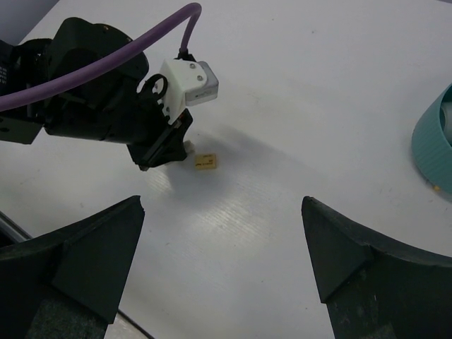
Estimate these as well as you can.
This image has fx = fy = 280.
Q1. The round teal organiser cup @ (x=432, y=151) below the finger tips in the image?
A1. no

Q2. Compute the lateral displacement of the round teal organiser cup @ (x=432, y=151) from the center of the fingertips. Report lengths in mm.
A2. right 247

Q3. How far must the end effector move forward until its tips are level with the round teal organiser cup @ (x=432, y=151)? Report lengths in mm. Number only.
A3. 148

